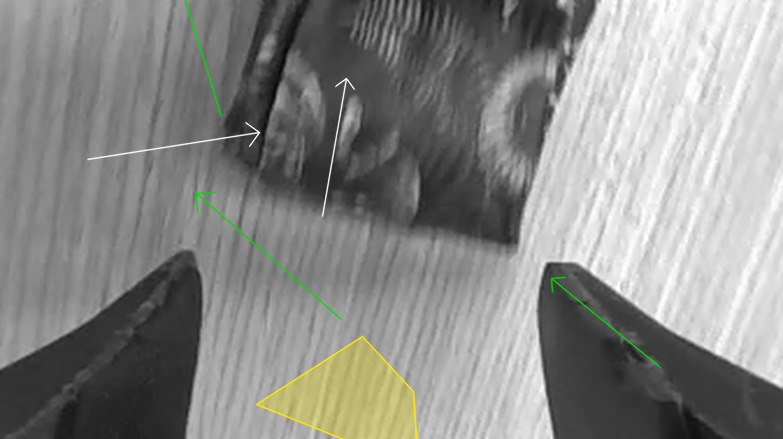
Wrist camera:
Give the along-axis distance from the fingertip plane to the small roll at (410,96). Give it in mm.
7
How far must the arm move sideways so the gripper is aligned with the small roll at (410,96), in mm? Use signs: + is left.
-5
